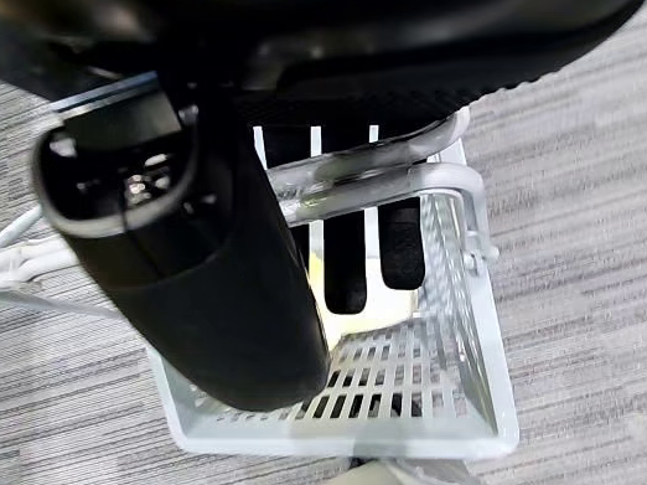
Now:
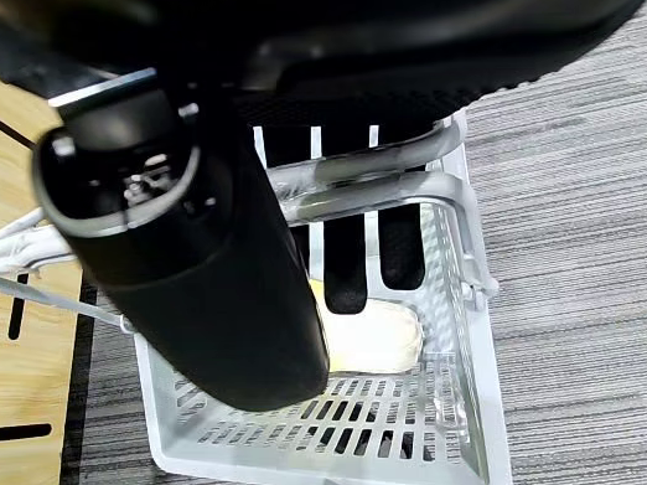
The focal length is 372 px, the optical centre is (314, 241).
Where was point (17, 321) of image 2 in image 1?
out of view
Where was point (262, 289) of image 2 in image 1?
on the gripper
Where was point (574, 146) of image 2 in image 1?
hidden
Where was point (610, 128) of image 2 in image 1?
hidden
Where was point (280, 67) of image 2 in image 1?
on the gripper
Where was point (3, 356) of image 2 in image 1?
out of view
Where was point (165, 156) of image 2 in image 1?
on the gripper
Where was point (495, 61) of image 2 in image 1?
on the gripper
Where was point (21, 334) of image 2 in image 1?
out of view
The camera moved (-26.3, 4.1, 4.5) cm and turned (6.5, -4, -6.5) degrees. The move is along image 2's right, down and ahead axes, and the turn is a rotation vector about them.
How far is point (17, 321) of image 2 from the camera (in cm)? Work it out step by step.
Same point in image 1: out of view, so can't triangulate
Depth by eye ≈ 54.3 cm
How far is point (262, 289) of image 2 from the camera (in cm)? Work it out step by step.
Same point in image 1: it moves with the camera, so can't triangulate
Depth by eye ≈ 6.9 cm
